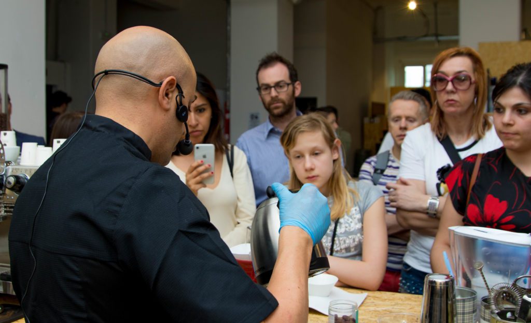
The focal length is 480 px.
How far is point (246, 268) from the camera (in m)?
1.596
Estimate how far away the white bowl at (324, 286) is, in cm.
165.5
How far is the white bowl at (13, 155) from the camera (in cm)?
171.8
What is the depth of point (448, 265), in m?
1.502
